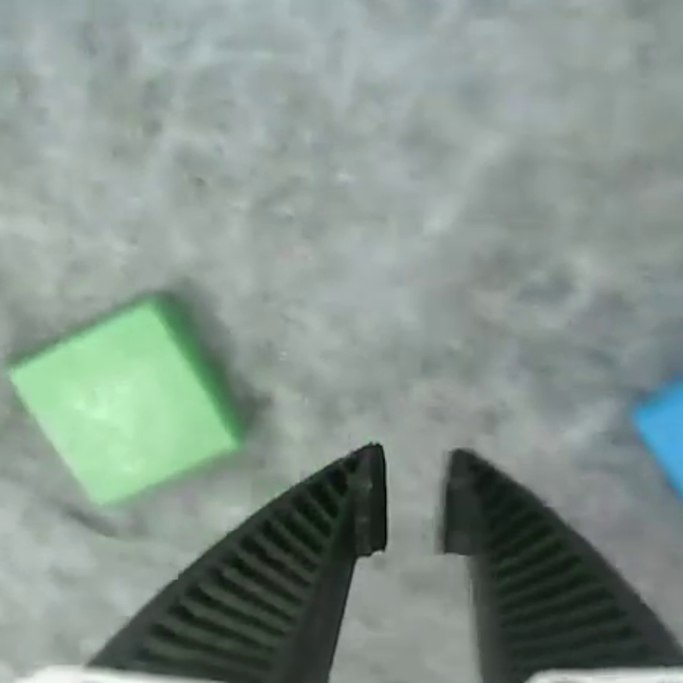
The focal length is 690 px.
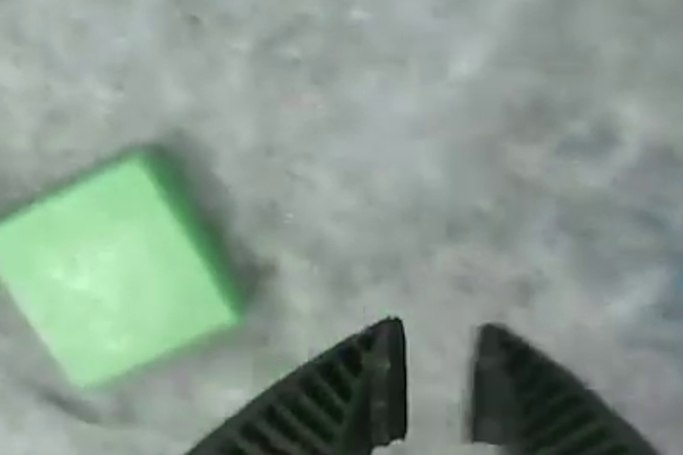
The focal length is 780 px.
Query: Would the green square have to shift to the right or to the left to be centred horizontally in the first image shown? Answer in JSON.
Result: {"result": "right"}
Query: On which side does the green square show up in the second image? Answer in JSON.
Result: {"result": "left"}
